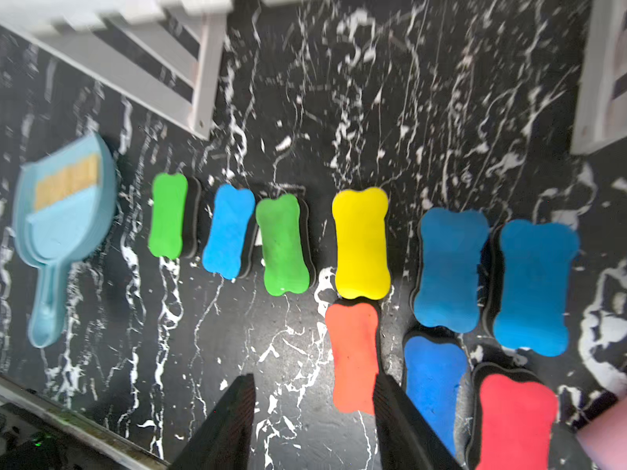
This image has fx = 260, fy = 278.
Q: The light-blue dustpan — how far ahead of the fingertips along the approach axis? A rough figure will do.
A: The light-blue dustpan lies ahead of the gripper tips, along the gripper axis, by 19 cm.
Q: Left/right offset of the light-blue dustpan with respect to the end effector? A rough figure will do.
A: The lateral offset of the light-blue dustpan from the gripper fingertips is 28 cm to the left.
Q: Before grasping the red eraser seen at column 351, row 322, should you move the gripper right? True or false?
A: true
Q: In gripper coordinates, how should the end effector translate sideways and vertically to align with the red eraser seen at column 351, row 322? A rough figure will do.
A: In the end effector's frame, pointing the fingers straight at the red eraser seen at column 351, row 322 calls for a shift of 2 cm to the right and 4 cm down.
